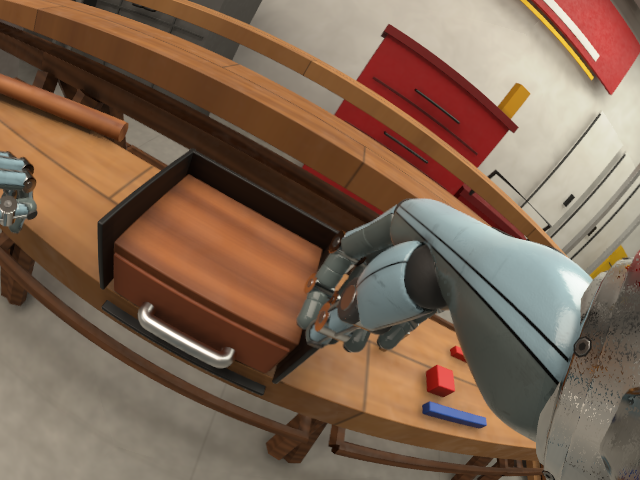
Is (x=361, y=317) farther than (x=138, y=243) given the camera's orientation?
No

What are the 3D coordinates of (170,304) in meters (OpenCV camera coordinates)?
(-0.134, 0.058, 0.247)

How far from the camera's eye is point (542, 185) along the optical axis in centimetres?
287.0

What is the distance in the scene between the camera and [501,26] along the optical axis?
6.966ft

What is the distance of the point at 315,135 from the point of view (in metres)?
0.555

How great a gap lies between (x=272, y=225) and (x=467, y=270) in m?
0.289

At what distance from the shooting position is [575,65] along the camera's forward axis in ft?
6.863

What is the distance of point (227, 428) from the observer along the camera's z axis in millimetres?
958

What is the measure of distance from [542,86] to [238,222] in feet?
11.776

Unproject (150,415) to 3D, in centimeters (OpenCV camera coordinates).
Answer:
(-60.1, 62.3, 83.9)

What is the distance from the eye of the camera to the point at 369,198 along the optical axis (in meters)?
0.615

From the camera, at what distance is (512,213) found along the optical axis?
1.054 m

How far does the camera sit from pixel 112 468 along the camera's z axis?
62.9 cm

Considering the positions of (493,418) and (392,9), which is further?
(392,9)

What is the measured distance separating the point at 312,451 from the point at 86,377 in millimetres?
926

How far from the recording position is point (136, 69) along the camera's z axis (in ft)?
1.663

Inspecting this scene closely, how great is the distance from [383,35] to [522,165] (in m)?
2.257

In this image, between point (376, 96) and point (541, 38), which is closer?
point (376, 96)

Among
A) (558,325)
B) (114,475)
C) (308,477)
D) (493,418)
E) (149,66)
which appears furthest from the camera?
(308,477)

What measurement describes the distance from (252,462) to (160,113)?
3.908 feet

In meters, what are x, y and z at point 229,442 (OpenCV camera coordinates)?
(-0.335, 0.750, 0.921)

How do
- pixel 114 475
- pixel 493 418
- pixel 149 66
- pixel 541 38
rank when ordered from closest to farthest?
pixel 493 418
pixel 149 66
pixel 114 475
pixel 541 38

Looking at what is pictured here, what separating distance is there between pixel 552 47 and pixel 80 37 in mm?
3753
